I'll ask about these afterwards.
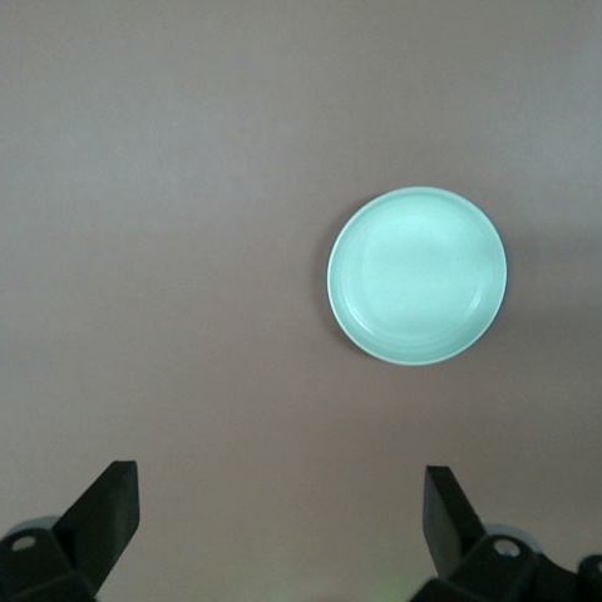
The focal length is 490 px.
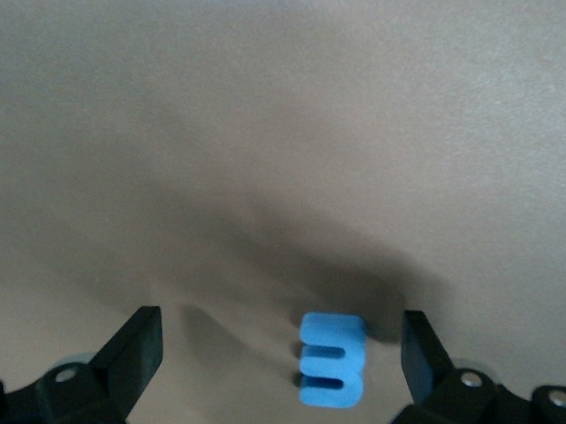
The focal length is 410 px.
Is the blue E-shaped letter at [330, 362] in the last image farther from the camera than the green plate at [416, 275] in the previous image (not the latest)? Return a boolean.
False

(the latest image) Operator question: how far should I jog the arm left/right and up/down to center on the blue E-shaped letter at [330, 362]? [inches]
right by 0.7, down by 0.1

